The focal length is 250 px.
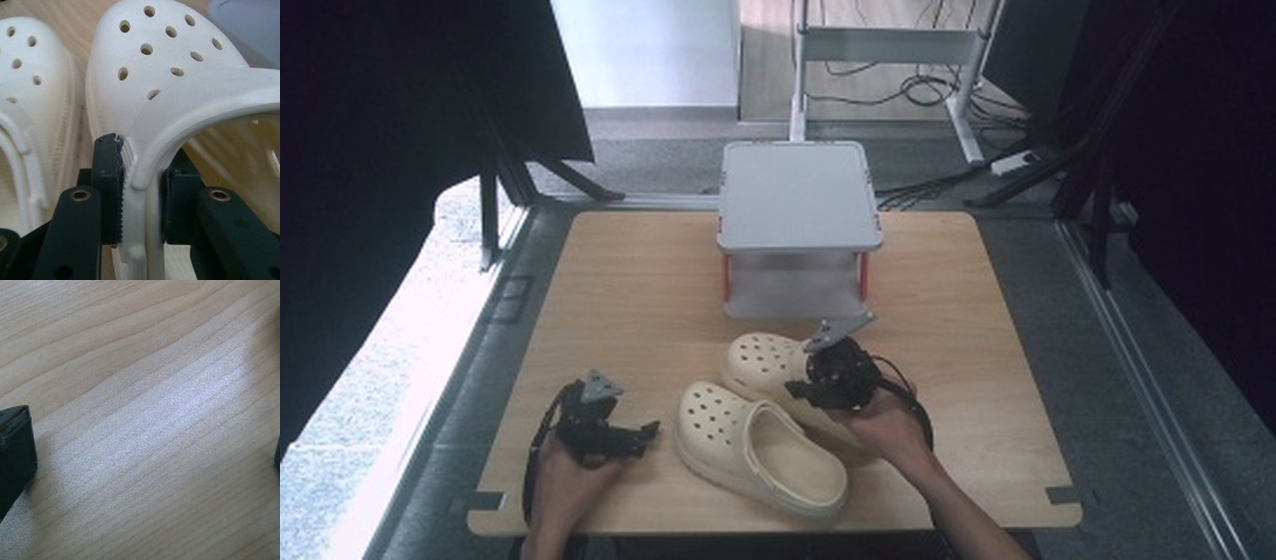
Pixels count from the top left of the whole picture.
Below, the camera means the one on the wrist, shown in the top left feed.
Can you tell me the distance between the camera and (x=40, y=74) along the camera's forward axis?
15.9cm

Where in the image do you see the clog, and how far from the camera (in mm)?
(215, 117), 75 mm

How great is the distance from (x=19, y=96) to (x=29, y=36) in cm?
5.7

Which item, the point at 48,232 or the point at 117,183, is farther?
the point at 117,183

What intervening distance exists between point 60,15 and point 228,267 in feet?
0.963

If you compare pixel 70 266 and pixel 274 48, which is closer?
pixel 70 266

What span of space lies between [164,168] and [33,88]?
0.108 metres

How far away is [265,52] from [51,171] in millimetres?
219

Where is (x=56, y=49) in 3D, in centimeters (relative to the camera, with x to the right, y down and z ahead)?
(-6.1, -6.6, 18.0)

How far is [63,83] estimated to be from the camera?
17.4cm

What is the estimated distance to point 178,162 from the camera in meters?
0.084

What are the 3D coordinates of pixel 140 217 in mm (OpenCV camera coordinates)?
(0, 25, 81)

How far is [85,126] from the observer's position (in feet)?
0.703

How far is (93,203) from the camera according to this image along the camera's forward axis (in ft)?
0.219

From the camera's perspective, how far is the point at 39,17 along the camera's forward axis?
27.2 centimetres

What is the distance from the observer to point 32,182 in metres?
0.107

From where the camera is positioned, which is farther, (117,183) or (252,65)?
(252,65)

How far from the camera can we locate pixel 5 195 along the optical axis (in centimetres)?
18.1
